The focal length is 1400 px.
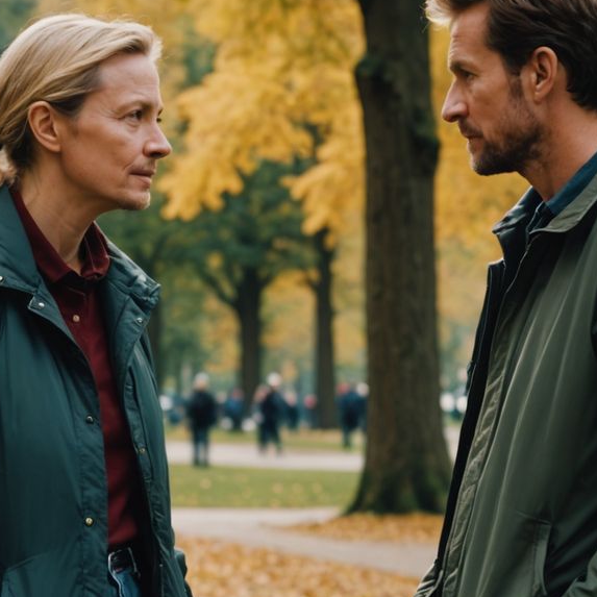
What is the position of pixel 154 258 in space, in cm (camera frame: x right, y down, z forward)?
(-420, -115, 4094)

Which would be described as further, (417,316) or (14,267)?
(417,316)

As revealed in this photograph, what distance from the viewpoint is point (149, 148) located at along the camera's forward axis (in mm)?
2745

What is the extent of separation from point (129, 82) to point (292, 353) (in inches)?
2835

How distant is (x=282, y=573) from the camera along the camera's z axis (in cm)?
1178

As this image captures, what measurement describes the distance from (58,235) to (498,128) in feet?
2.84

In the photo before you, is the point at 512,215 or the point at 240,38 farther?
the point at 240,38

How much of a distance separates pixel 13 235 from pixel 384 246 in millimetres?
12752

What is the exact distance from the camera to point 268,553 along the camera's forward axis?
13142 mm

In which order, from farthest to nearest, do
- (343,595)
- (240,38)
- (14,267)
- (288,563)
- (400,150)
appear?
(240,38), (400,150), (288,563), (343,595), (14,267)

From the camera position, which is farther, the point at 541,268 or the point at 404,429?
the point at 404,429

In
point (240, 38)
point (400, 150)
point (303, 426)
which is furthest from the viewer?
point (303, 426)

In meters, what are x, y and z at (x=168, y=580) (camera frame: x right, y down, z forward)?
(-0.25, 0.55, 2.70)

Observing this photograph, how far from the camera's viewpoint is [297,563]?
40.8 ft

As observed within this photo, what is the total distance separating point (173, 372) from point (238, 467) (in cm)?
4248

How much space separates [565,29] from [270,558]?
35.1 feet

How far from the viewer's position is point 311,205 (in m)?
23.9

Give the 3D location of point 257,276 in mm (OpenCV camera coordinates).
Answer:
(-1251, -671, 43138)

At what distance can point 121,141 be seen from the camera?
270cm

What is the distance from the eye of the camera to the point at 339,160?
74.9ft

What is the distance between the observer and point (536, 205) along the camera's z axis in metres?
2.79

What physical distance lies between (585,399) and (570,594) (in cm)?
33

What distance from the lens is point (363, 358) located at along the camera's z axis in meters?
74.0
